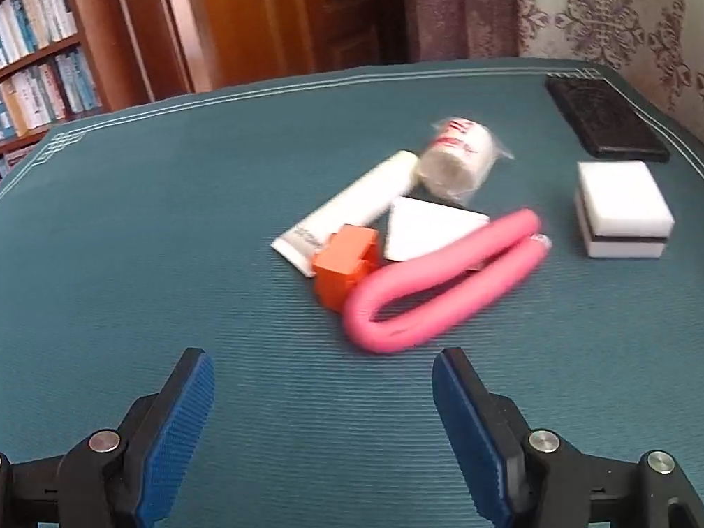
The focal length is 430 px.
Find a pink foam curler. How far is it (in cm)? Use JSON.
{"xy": [515, 235], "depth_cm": 20.1}
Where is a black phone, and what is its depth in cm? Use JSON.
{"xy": [607, 127], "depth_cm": 29.0}
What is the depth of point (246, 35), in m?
0.618
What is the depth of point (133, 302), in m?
0.242
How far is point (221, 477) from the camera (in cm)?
15.5
